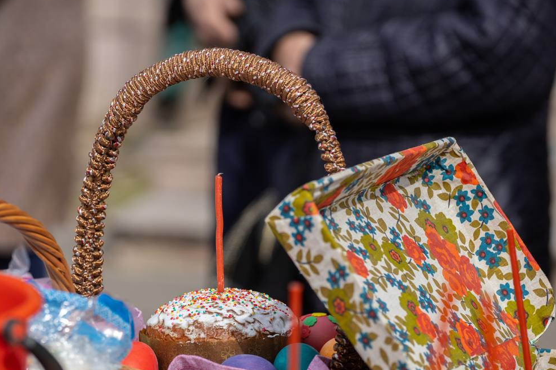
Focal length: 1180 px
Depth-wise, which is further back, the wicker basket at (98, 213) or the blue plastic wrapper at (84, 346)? The wicker basket, it's more distant.
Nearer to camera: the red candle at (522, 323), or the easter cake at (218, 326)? It looks like the red candle is nearer.
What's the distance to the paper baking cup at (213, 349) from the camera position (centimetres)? 112.8 cm from the camera.
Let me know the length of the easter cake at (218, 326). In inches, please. Somewhere around 5.8 in.
